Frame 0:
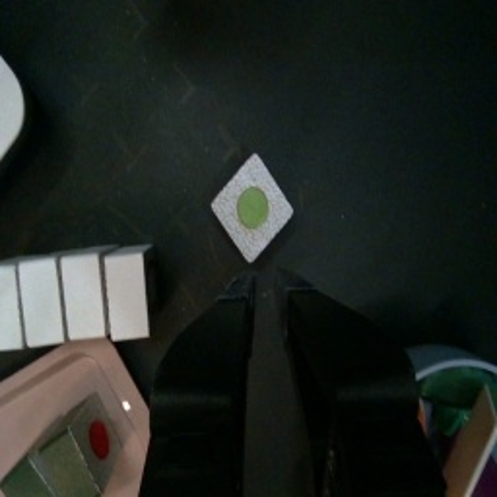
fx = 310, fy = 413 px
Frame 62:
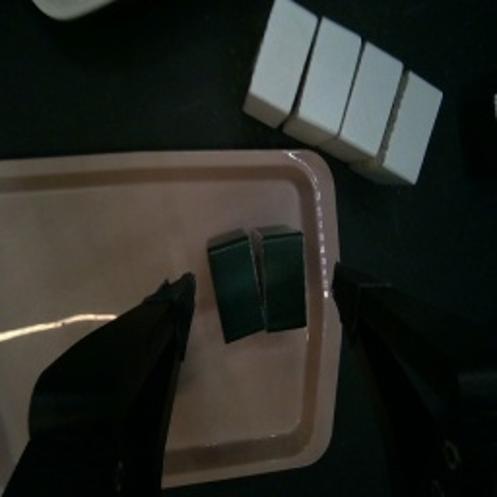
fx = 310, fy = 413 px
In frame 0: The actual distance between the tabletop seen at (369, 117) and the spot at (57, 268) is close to 21 cm.
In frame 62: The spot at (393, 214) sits 20 cm from the camera.
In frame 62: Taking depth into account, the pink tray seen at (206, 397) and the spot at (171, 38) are 16 cm apart.
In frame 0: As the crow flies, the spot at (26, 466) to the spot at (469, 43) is 33 cm.
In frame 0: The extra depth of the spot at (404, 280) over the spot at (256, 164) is 3 cm.
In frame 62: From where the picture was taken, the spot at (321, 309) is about 19 cm away.
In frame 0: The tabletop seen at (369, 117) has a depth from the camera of 21 cm.
